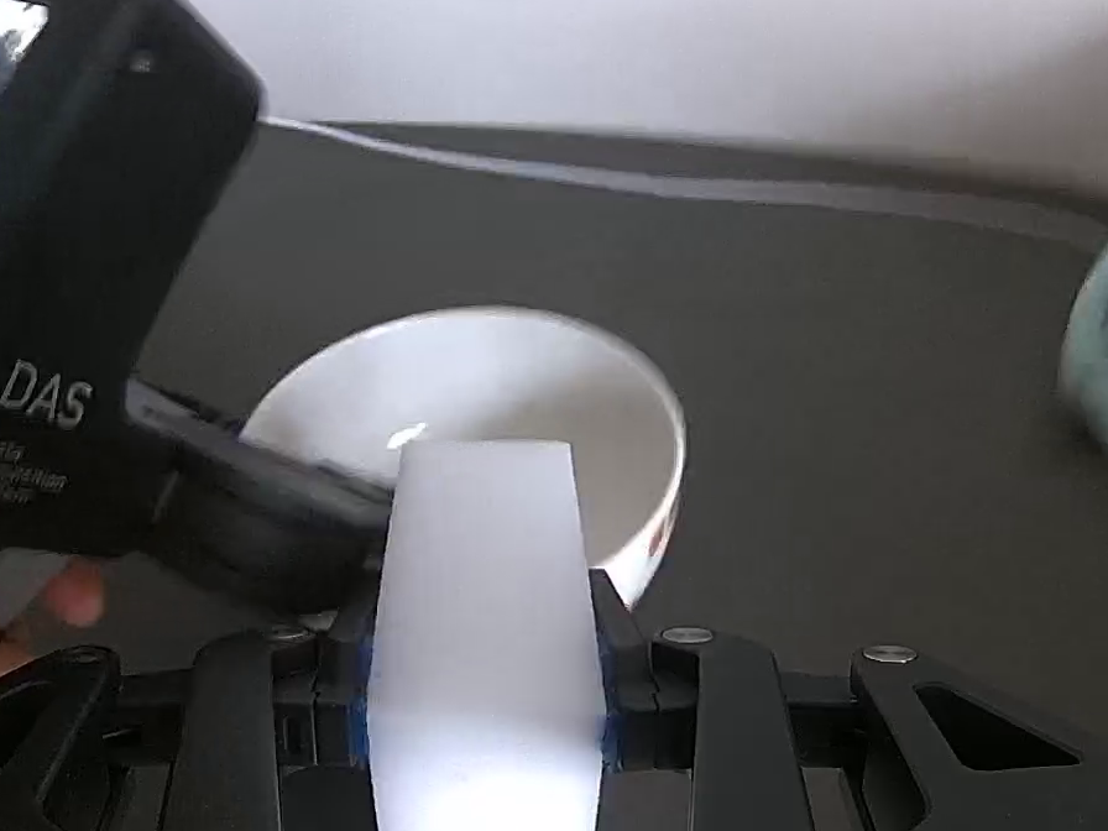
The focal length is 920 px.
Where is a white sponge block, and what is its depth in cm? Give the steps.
Position in the image: (486, 698)
Endpoints: (374, 644), (596, 644)
Size in the image = 596 - 374 = 222 px
Actual size ≈ 2.7 cm
Depth = focal length · actual size / size in the image = 920 · 2.7 / 222 = 11.2 cm
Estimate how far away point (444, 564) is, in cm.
11.7
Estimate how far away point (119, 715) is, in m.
0.085
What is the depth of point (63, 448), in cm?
11.7
